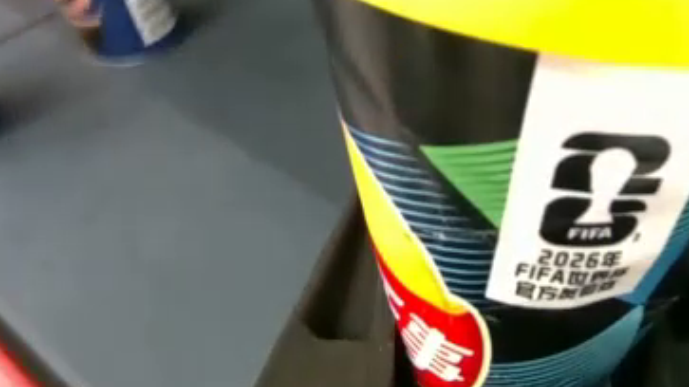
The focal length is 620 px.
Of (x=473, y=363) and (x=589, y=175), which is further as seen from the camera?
(x=473, y=363)

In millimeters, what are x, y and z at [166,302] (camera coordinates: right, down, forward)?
(-78, 49, 299)

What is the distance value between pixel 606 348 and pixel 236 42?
15.71 inches

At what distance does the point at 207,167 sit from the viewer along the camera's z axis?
356 millimetres

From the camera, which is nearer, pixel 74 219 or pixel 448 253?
pixel 448 253

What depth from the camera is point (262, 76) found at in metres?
0.409

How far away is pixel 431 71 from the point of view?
4.6 cm

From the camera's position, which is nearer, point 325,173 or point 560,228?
point 560,228

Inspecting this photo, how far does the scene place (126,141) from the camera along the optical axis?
379mm

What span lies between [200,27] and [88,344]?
244mm

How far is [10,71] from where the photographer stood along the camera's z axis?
441mm

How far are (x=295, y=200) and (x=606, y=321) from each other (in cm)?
27.1

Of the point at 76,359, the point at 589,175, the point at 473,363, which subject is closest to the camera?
the point at 589,175

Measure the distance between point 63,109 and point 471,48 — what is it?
15.91 inches

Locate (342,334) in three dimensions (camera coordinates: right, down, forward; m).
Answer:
(0.000, 0.020, 0.088)

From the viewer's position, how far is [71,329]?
11.65 inches

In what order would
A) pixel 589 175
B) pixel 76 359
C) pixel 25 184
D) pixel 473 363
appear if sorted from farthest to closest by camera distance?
1. pixel 25 184
2. pixel 76 359
3. pixel 473 363
4. pixel 589 175

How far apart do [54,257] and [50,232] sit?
18mm

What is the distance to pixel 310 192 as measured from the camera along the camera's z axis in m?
0.334

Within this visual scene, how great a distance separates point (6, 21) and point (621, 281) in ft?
1.732

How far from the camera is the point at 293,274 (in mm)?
299

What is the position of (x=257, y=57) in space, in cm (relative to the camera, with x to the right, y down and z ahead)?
(-5.5, -8.9, 42.3)

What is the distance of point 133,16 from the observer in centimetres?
40.9
